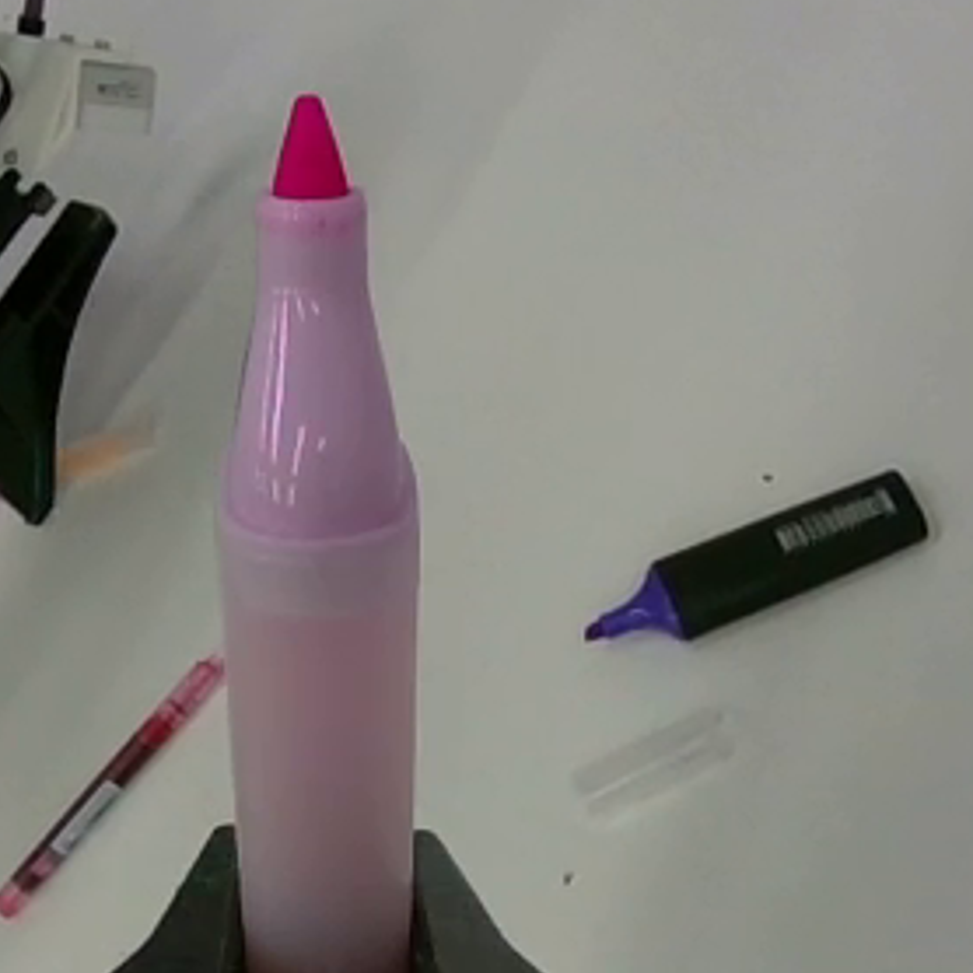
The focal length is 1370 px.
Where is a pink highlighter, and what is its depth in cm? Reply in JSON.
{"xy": [320, 481], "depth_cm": 8.7}
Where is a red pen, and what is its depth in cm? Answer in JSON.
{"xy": [61, 845], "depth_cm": 46.5}
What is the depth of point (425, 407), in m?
0.484
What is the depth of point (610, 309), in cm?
46.9
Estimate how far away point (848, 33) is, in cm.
47.7
